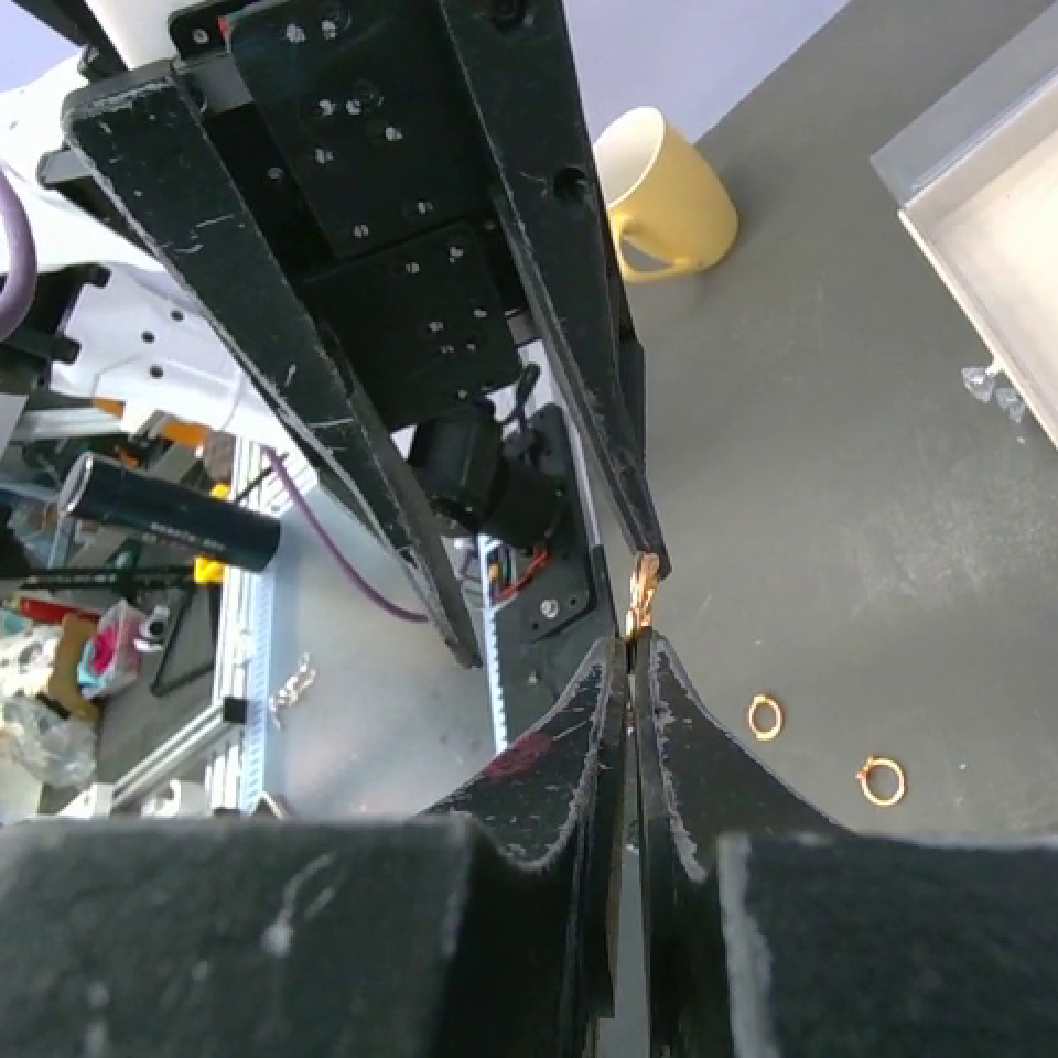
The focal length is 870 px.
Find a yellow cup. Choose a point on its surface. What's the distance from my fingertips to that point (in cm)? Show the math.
Where the fingertips would meet: pixel (634, 653), depth ≈ 14.9 cm
Yellow cup: pixel (668, 203), depth ≈ 58.9 cm
Forward = object depth - fingertip depth = 58.9 - 14.9 = 44.0 cm
Right of the fingertips ≈ 1.2 cm
Down from the fingertips ≈ -24.7 cm
Distance = √(forward² + right² + down²) = √(44.0² + 1.2² + (-24.7)²) = 50.5 cm
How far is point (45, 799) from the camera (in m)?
3.556
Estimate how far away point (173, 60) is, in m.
0.161
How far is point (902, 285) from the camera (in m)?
0.531
